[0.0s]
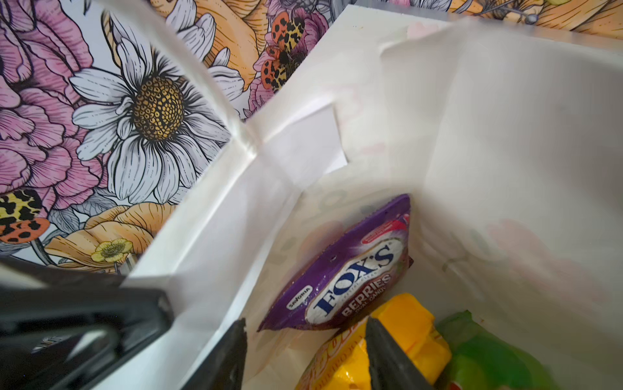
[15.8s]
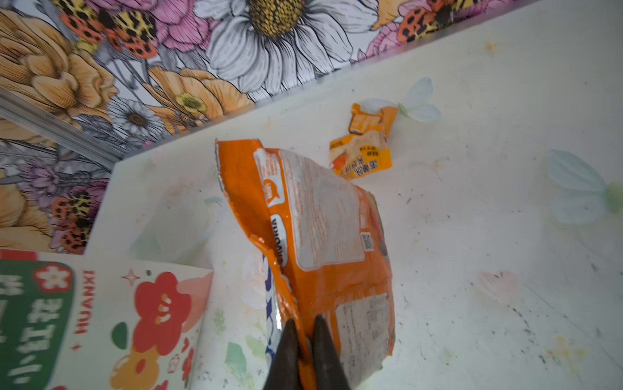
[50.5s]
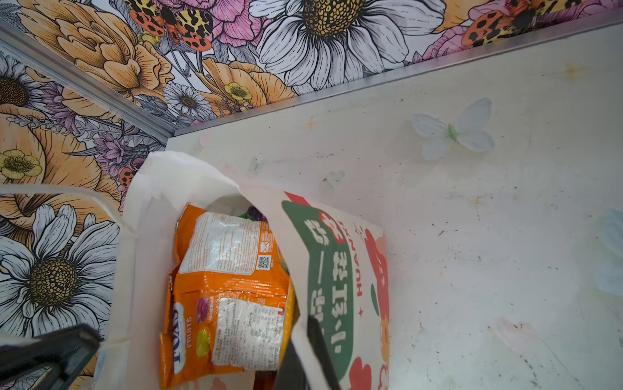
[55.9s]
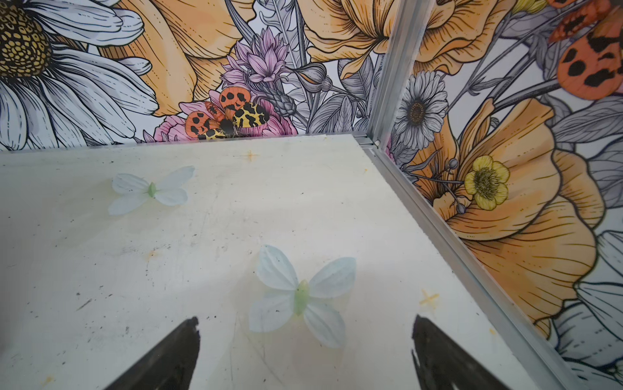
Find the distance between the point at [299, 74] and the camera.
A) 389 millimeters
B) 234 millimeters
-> A
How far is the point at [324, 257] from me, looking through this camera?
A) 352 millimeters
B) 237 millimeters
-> B
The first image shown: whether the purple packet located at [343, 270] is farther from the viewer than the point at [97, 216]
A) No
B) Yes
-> A
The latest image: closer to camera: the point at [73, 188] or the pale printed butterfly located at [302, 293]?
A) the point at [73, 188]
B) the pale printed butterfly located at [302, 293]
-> B
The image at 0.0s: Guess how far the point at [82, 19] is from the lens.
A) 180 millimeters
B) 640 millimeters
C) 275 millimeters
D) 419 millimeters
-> C
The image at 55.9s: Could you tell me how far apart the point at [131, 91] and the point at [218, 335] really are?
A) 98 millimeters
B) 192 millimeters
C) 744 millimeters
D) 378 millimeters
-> D
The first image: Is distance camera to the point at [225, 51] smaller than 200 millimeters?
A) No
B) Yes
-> A
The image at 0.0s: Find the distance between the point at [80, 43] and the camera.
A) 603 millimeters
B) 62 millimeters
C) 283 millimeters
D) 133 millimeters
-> C
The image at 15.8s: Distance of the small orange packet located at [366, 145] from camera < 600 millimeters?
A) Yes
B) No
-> A
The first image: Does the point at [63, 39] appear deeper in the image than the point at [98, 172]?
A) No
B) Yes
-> A
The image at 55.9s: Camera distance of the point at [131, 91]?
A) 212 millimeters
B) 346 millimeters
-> B
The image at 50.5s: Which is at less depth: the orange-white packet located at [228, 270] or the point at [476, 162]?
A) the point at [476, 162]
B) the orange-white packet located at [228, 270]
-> B
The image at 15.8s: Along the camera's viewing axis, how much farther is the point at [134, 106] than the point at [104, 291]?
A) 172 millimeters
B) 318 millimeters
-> B
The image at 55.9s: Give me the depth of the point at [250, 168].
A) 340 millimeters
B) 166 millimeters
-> A
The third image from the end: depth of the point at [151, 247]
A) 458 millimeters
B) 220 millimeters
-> A
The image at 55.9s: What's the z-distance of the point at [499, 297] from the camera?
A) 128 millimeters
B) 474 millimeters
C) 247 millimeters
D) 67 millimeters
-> C
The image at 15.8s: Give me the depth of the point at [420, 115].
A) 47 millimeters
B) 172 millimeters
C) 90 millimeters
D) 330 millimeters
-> D
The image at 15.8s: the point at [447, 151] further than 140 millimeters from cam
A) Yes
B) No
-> A
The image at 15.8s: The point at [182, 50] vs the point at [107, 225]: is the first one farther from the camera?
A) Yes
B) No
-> B
